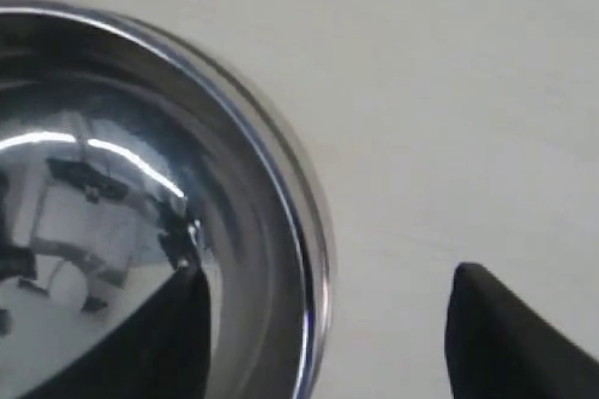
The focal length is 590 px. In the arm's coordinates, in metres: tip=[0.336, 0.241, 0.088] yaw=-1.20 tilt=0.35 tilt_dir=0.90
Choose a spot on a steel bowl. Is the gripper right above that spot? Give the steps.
Steel bowl: pixel (108, 128)
Where the gripper would land: (371, 226)
Offset right in the image ≈ -0.066 m
Offset up in the image ≈ 0.033 m
Image right, in the arm's axes = (cos(yaw), sin(yaw)) = (cos(-1.20), sin(-1.20)) = (0.362, -0.932)
Image up, in the arm's axes = (-sin(yaw), cos(yaw)) = (0.932, 0.362)
Move = offset right × image right + offset up × image up = -0.066 × (0.362, -0.932) + 0.033 × (0.932, 0.362) = (0.007, 0.073) m
Goal = tip + move = (0.336, 0.241) + (0.007, 0.073) = (0.343, 0.314) m
Length of the move = √(0.007² + 0.073²) = 0.073 m
Lined up (within 0.02 m)? 0.073 ≥ 0.02, so no
